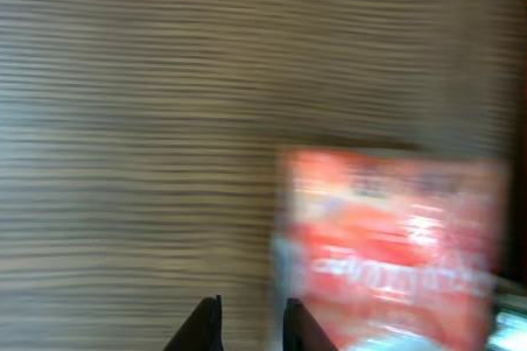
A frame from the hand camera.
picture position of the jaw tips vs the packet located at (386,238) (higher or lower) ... lower
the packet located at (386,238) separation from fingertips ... 43 mm
